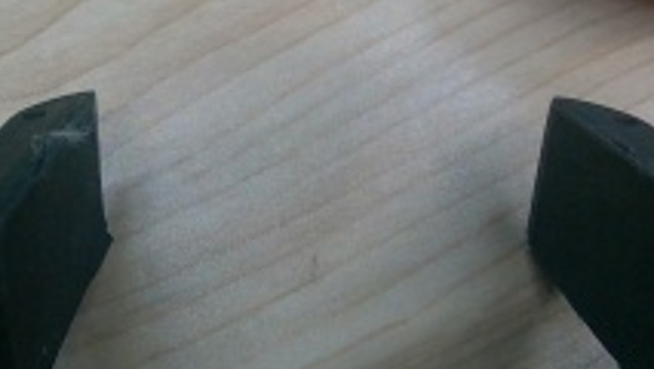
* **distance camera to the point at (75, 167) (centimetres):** 7.7
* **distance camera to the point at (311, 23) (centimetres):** 12.0
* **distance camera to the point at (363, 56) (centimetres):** 11.9
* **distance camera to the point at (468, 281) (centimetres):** 10.5
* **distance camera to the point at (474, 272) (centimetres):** 10.6
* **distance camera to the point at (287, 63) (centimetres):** 11.6
